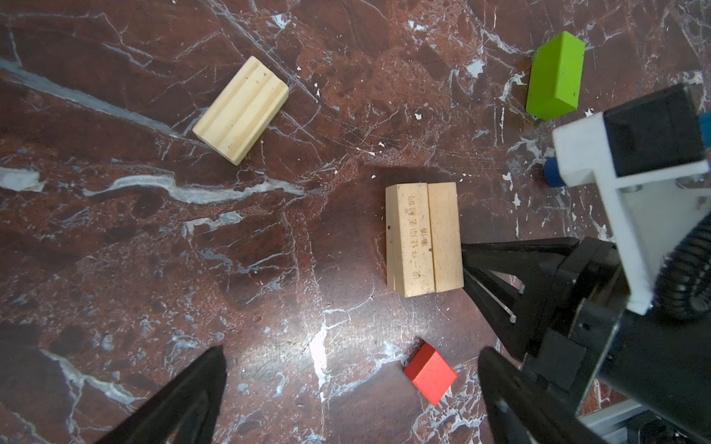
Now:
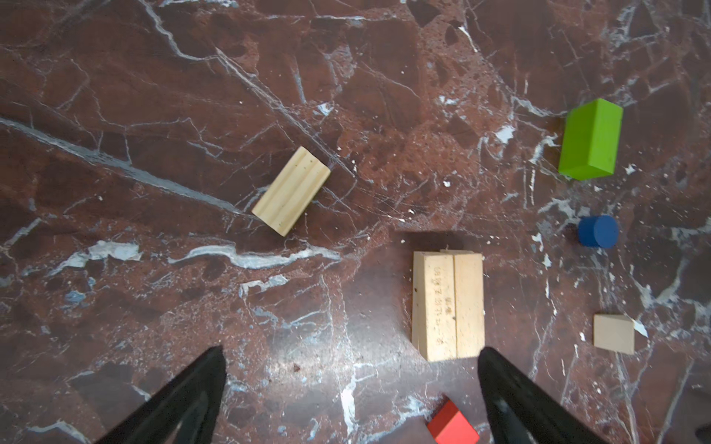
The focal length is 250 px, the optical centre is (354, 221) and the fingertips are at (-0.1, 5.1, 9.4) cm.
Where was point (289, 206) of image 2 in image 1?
[240, 126]
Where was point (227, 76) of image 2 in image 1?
out of view
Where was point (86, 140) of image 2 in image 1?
out of view
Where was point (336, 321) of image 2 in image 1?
[302, 264]
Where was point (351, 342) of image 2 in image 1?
[320, 286]
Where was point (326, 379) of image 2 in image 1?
[293, 328]
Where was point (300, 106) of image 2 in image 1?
[251, 14]
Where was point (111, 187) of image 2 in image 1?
out of view
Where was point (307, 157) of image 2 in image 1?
[260, 68]
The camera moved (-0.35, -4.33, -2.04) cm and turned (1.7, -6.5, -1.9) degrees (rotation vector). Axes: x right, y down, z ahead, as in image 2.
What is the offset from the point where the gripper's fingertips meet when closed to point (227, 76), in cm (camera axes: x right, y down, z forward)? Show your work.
Same point in image 1: out of view, so can't triangulate
Depth by eye ≈ 19.6 cm
Right of the camera ≈ -10.0 cm
Down from the camera ≈ -10.7 cm
Offset = (right, down, depth) − fingertips = (-10.0, -10.7, 19.6) − (-0.1, 5.1, 9.4) = (-9.9, -15.8, 10.2) cm
Would closing now pinch that exact spot? no
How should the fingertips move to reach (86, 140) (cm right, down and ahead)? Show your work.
Same point in image 1: out of view, so can't triangulate
Depth by eye ≈ 17.7 cm
Right of the camera ≈ -19.0 cm
Down from the camera ≈ -5.4 cm
Offset = (right, down, depth) − fingertips = (-19.0, -5.4, 17.7) − (-0.1, 5.1, 9.4) = (-18.9, -10.5, 8.3) cm
Would closing now pinch that exact spot? no
